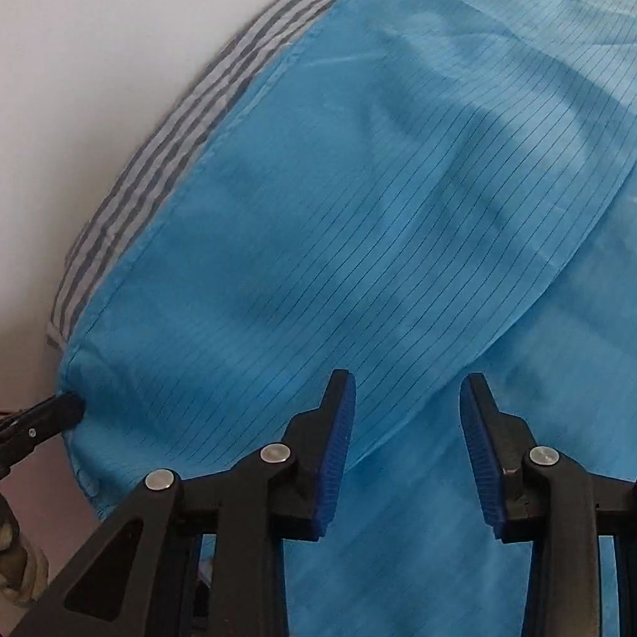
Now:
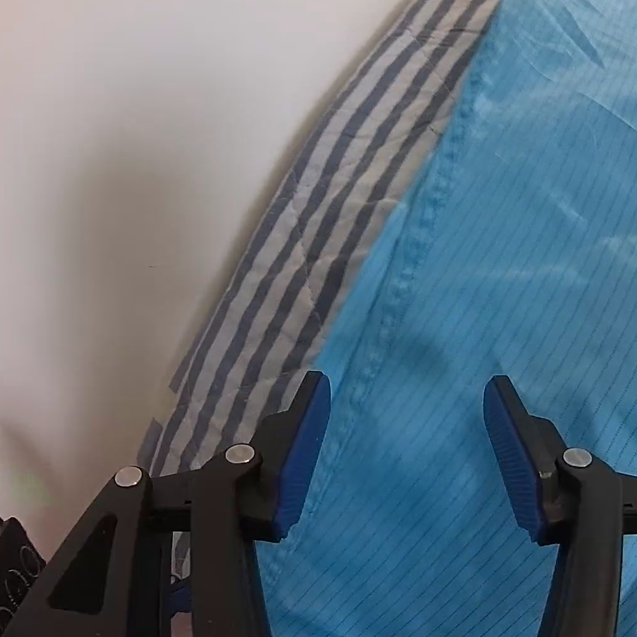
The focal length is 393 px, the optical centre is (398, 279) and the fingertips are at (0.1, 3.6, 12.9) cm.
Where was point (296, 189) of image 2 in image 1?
[234, 49]
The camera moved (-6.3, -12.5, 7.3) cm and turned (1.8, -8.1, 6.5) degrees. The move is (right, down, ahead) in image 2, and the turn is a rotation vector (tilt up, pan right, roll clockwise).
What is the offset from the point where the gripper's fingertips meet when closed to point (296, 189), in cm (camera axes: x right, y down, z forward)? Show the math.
Match in image 1: (234, 49)
Lens distortion: too large to triangulate
Estimated depth ≈ 23.8 cm
Right of the camera ≈ -6.4 cm
Down from the camera ≈ -5.7 cm
From the fingertips = (right, down, depth) − fingertips = (-6.4, -5.7, 23.8) − (0.1, 3.6, 12.9) = (-6.5, -9.3, 10.9) cm
Between the fingers? no
